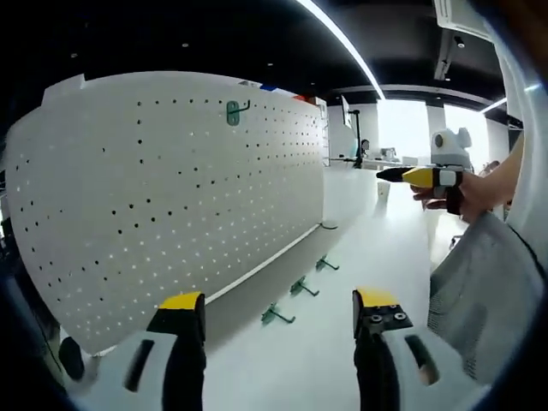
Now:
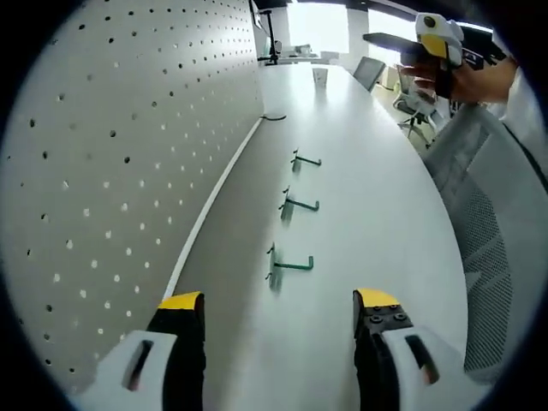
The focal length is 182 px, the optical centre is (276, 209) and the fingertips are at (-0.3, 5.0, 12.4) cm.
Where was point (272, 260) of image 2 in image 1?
[270, 308]
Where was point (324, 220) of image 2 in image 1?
[317, 302]
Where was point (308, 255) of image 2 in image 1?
[293, 315]
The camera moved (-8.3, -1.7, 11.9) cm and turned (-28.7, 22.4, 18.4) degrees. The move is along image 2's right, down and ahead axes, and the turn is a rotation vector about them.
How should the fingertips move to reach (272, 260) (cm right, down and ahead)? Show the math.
Match in image 1: (270, 308)
Lens distortion: too large to triangulate
Estimated depth ≈ 16.4 cm
Right of the camera ≈ -0.4 cm
Down from the camera ≈ 4.8 cm
Offset = (right, down, depth) - fingertips = (-0.4, 4.8, 16.4) - (-0.3, 5.0, 12.4) = (-0.1, -0.2, 4.0) cm
Between the fingers? no
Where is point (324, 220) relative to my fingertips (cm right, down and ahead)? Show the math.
Match in image 1: (317, 302)
Lens distortion: too large to triangulate
Estimated depth ≈ 20.3 cm
Right of the camera ≈ 5.5 cm
Down from the camera ≈ 1.3 cm
Offset = (right, down, depth) - fingertips = (5.5, 1.3, 20.3) - (-0.3, 5.0, 12.4) = (5.8, -3.7, 7.9) cm
Between the fingers? no
